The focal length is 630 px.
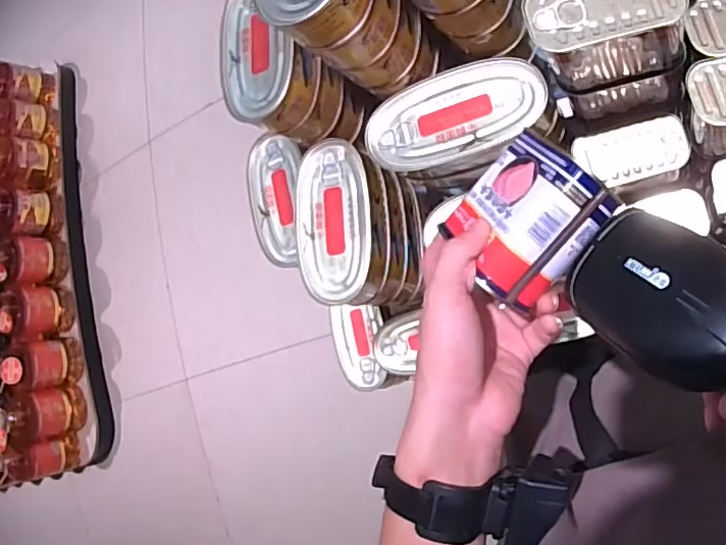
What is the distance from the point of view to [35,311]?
1831 millimetres

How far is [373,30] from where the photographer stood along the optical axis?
408 mm

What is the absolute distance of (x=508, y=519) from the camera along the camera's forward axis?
329 mm

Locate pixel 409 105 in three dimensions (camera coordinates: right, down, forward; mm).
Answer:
(33, -133, 487)

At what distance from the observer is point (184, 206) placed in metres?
1.932

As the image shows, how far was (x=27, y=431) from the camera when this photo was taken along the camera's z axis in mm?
1741

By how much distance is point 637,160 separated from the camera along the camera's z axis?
1.576 ft

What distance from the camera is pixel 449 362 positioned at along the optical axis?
329mm

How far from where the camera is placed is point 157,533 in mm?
1923

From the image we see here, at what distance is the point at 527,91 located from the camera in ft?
1.472
